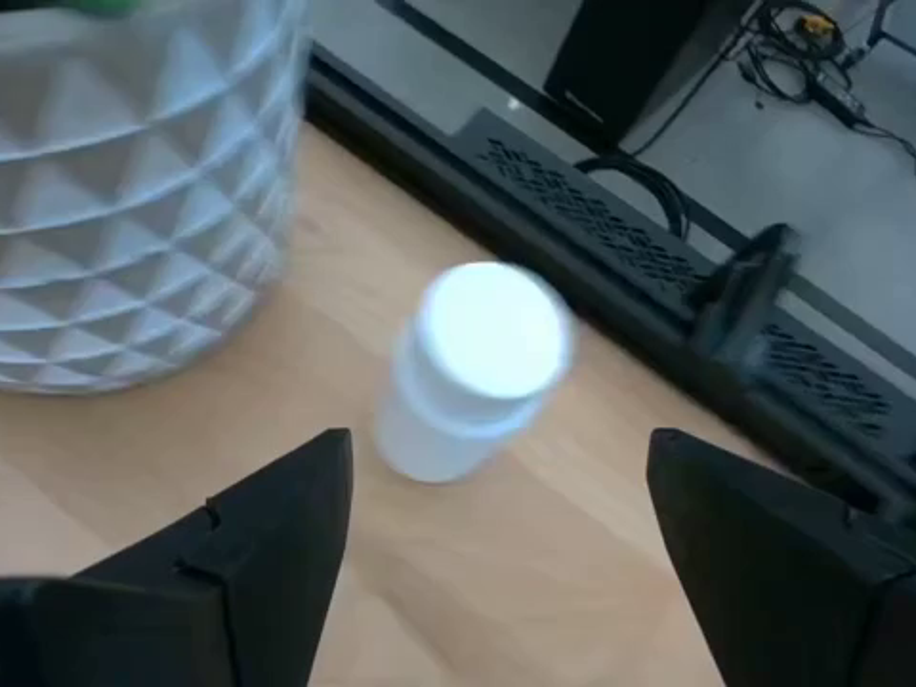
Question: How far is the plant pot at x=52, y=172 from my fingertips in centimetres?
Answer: About 8.7 centimetres from the plant pot.

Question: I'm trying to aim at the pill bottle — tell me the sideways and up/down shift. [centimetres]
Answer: Move 0.3 centimetres left and 0.2 centimetres up.

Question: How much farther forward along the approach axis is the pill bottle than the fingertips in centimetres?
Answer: Around 3.0 centimetres forward.

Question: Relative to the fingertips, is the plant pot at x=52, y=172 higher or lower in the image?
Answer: The plant pot at x=52, y=172 is higher in the image.

